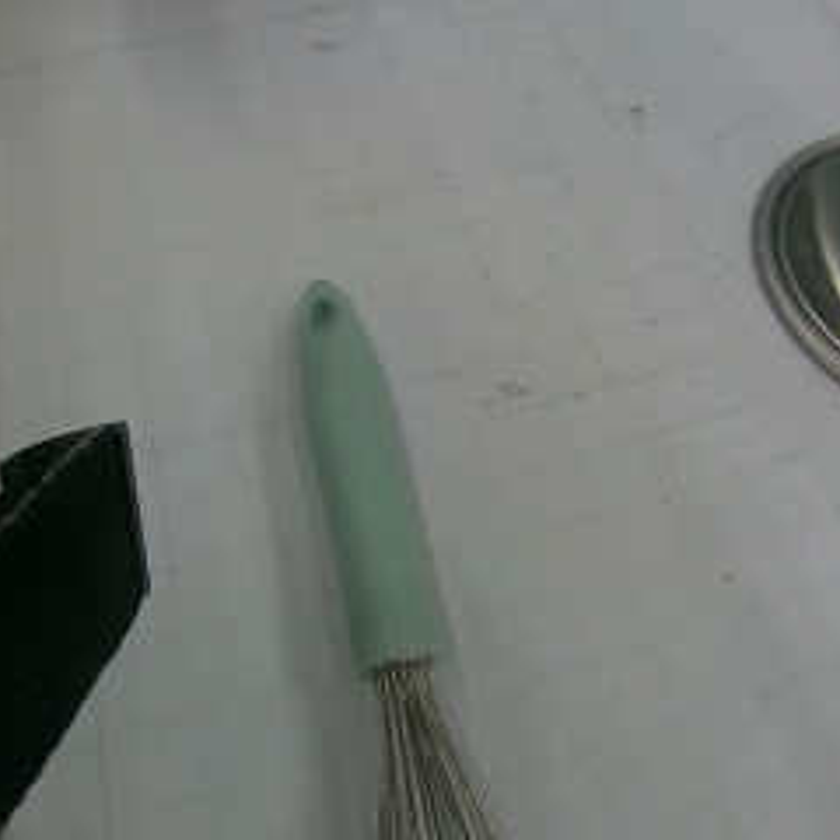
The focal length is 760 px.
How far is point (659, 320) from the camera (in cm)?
25.7
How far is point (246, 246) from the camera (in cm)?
27.1
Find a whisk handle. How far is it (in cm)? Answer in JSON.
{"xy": [355, 435], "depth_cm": 20.8}
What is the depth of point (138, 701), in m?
0.194
